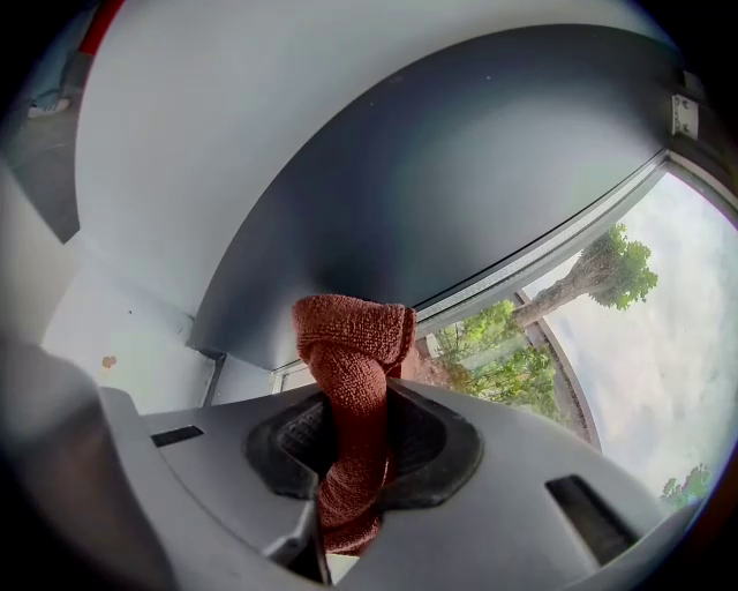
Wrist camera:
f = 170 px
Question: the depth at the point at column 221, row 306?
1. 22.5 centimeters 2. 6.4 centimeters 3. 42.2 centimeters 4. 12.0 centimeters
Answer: 4

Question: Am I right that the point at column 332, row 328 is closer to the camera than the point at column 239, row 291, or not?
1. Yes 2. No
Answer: 1

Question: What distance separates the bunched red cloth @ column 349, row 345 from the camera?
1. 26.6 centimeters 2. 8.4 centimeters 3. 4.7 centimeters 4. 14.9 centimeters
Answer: 2

